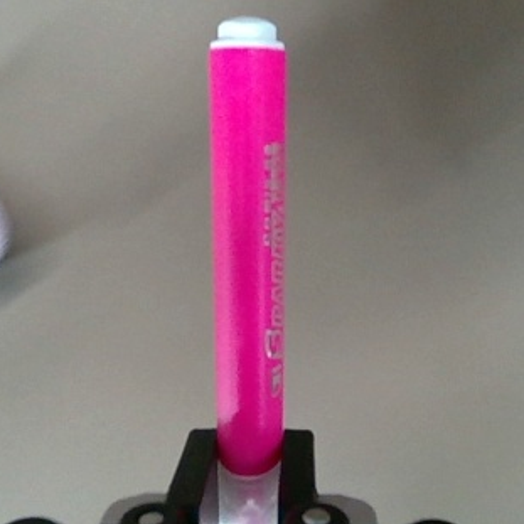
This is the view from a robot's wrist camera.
The pink marker width? In m, please.
Answer: 0.014 m
how long the pink marker is?
Options: 0.055 m | 0.095 m | 0.032 m
Answer: 0.095 m
Tell me the distance from the viewpoint to the pink marker.
Options: 0.489 m | 0.242 m | 0.120 m | 0.988 m
Answer: 0.120 m
